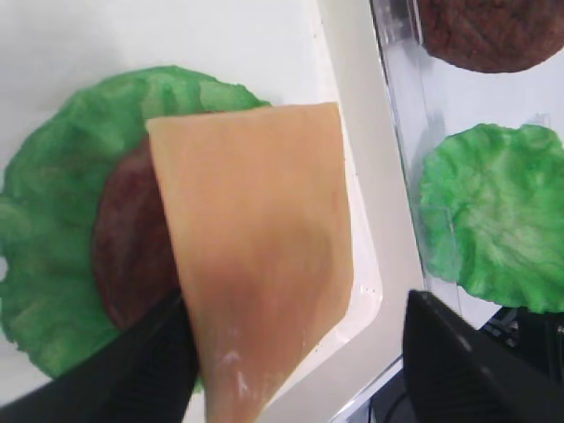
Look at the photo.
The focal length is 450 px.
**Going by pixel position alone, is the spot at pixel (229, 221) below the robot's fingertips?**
No.

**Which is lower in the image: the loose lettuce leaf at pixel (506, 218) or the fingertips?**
The fingertips are lower in the image.

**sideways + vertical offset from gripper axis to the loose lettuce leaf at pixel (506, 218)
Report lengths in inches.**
Shift 4.6 in to the right and 1.3 in down.

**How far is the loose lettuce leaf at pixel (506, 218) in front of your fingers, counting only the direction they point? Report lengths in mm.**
134 mm more.

